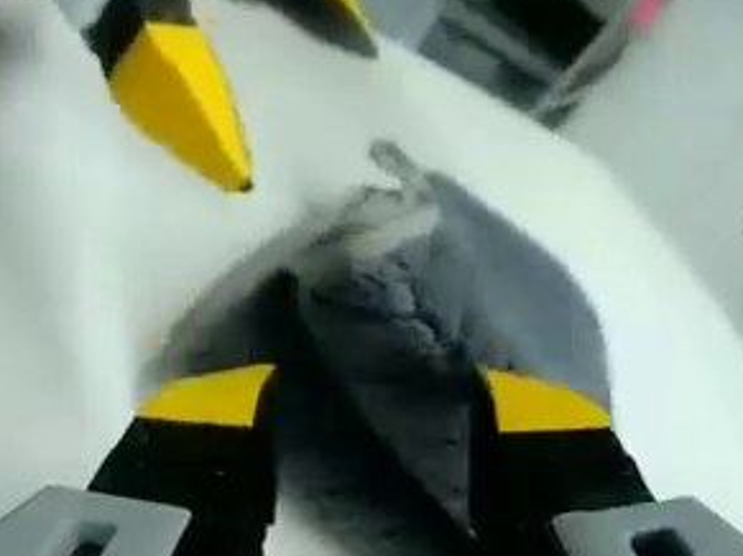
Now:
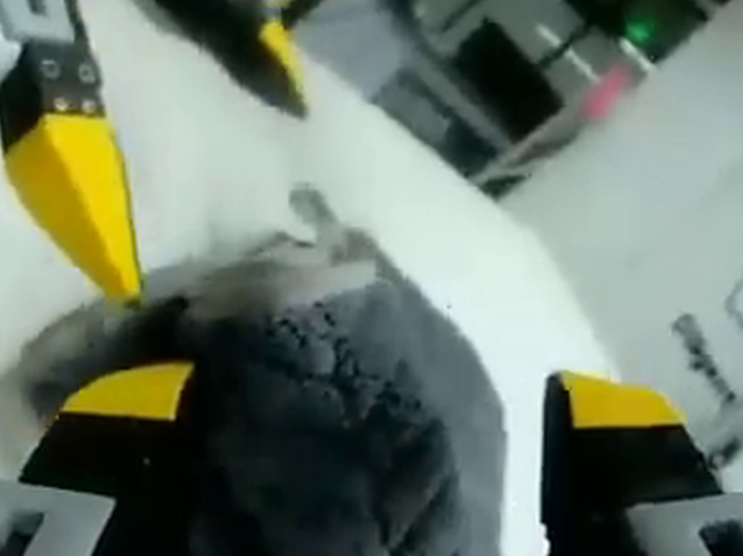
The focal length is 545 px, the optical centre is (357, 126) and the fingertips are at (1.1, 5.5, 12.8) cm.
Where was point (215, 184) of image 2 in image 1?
[299, 157]
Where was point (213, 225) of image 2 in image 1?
[303, 196]
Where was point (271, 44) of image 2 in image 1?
out of view
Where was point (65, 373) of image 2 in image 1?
[207, 342]
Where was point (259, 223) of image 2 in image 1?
[345, 183]
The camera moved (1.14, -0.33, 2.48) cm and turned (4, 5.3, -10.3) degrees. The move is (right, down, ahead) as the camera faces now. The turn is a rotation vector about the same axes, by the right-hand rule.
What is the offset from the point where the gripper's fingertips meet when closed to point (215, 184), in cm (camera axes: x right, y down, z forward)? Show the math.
Same point in image 1: (299, 157)
Lens distortion: too large to triangulate
Estimated depth ≈ 30.1 cm
Right of the camera ≈ -8.1 cm
Down from the camera ≈ 3.3 cm
Offset = (right, down, depth) - fingertips = (-8.1, 3.3, 30.1) - (1.1, 5.5, 12.8) = (-9.2, -2.2, 17.3) cm
Would closing now pinch that exact spot? no
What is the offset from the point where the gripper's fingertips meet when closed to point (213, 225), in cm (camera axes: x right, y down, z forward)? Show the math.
Same point in image 1: (303, 196)
Lens distortion: too large to triangulate
Estimated depth ≈ 27.2 cm
Right of the camera ≈ -7.5 cm
Down from the camera ≈ 5.2 cm
Offset = (right, down, depth) - fingertips = (-7.5, 5.2, 27.2) - (1.1, 5.5, 12.8) = (-8.6, -0.3, 14.4) cm
Would closing now pinch that exact spot? no
